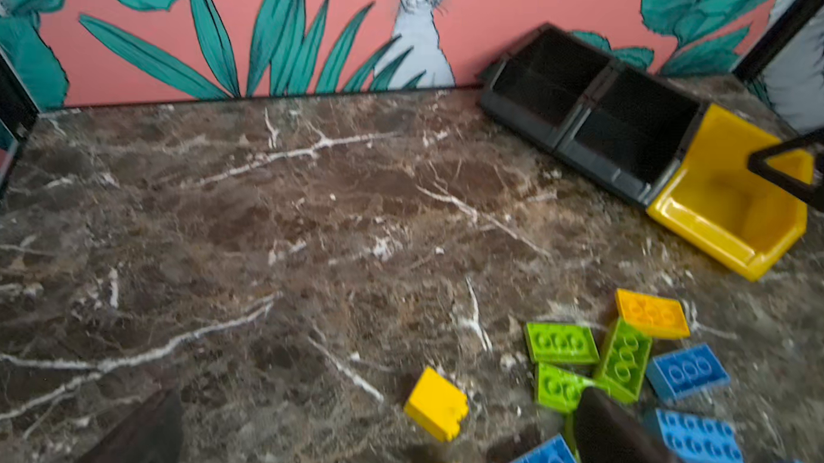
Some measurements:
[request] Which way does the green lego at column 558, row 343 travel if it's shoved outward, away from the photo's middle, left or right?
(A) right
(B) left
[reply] (A) right
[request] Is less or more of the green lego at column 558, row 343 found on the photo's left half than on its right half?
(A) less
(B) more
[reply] (A) less
